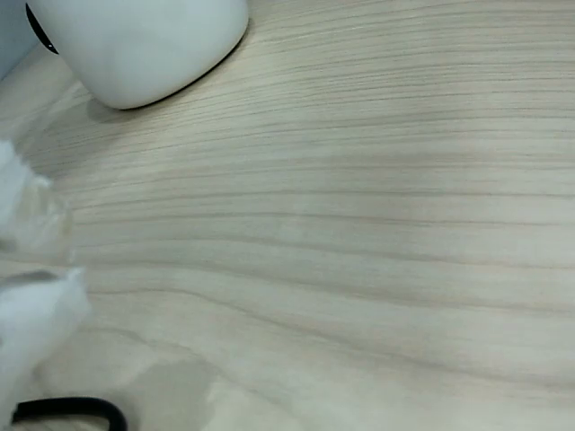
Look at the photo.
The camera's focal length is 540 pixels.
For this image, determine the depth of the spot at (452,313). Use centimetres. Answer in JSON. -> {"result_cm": 9.2}
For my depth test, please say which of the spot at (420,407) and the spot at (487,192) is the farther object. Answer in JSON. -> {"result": "spot at (487,192)"}
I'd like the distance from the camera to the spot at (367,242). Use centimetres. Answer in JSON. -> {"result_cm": 11.1}
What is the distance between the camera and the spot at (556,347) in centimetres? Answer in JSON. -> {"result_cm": 7.9}
